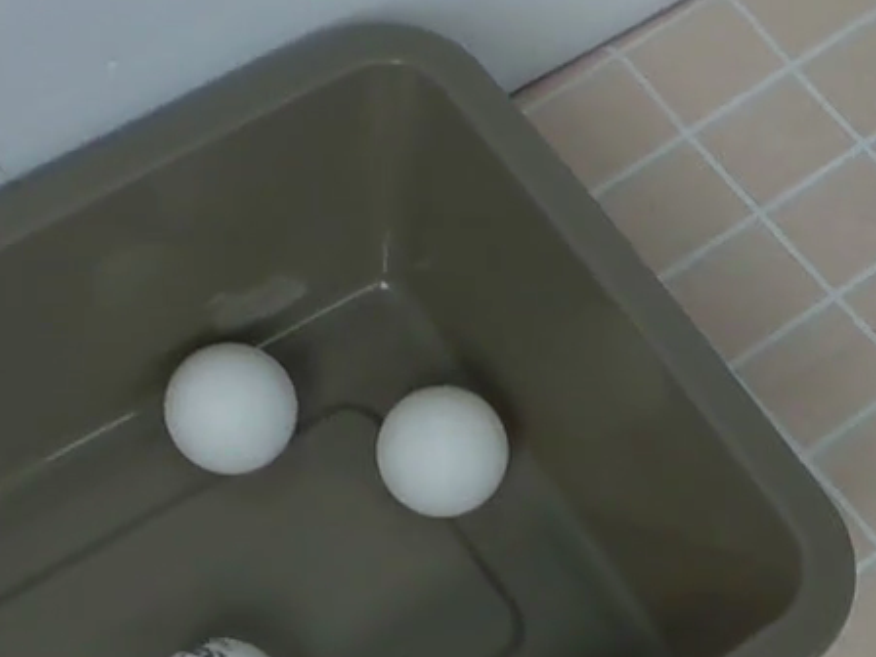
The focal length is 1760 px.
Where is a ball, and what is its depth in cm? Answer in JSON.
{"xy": [233, 397], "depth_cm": 52.4}
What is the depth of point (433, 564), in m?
0.545
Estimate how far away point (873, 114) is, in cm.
62.1
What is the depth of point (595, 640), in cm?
53.9
